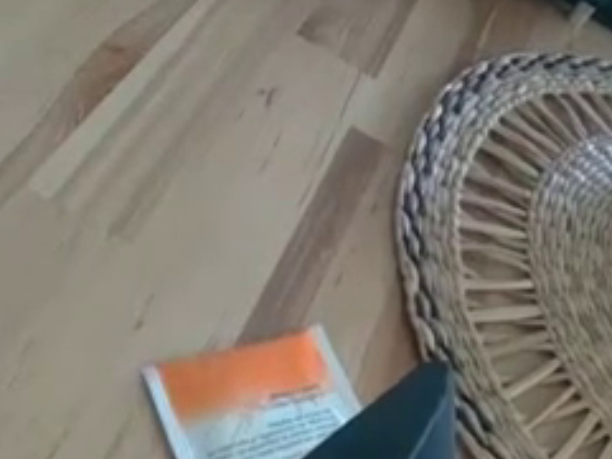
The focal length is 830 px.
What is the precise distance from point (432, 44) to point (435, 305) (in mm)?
177

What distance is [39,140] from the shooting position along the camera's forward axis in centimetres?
32.2

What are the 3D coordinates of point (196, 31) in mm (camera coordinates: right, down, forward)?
(-45, -87, 386)

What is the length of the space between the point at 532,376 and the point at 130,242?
16.1 cm

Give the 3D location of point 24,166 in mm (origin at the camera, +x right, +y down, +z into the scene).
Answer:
(-93, -22, 313)

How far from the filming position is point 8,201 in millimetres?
303

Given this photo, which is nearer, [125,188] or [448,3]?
[125,188]

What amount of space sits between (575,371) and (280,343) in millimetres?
127

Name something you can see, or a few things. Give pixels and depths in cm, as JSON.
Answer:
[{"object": "orange sachet", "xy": [257, 412], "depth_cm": 27.8}]

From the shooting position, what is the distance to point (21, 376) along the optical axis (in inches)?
10.53

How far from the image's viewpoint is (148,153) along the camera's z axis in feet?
1.10

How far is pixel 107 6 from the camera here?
376 millimetres

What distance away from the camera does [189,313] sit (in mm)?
299

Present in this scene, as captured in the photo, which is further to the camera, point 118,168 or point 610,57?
point 610,57

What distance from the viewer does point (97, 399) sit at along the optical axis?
27.0 centimetres

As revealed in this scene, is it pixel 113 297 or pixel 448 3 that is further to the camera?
pixel 448 3

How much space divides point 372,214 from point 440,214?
0.03 meters

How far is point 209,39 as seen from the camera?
38.5 cm
